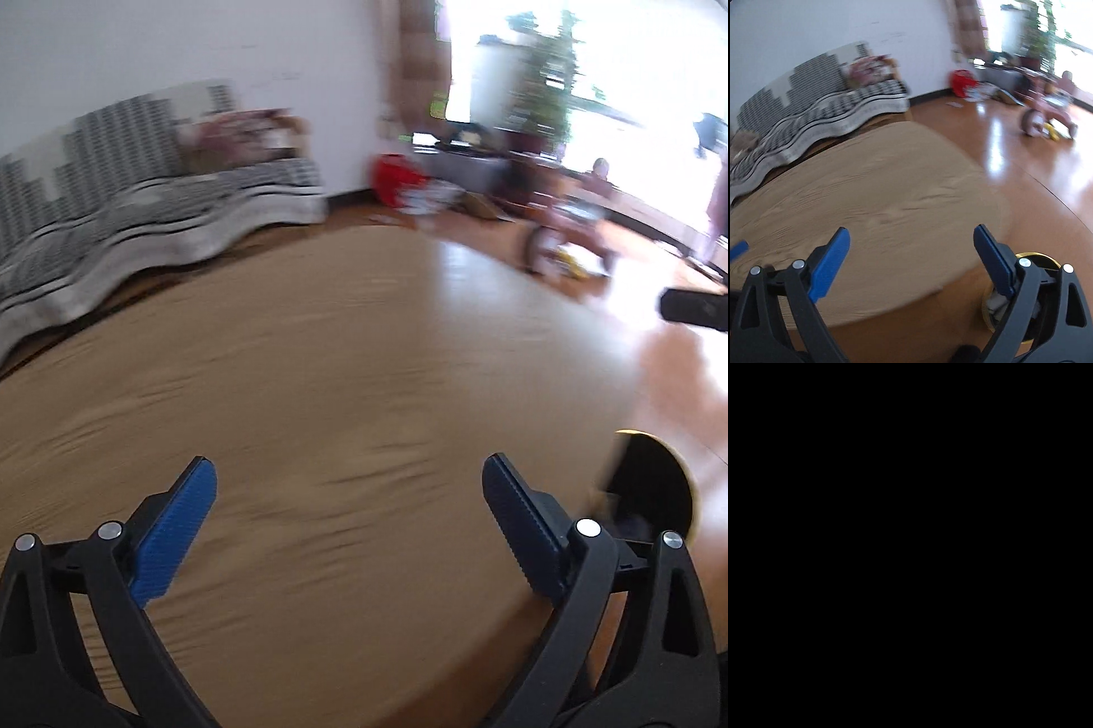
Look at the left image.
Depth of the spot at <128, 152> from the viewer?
93.8 cm.
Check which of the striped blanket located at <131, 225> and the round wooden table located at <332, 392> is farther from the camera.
The striped blanket.
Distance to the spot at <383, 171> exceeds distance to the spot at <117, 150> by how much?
111.3 cm.
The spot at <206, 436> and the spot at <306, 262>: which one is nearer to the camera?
The spot at <206, 436>.
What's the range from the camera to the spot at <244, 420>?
26.8 cm.
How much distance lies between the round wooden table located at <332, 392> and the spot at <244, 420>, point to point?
7.8 cm.
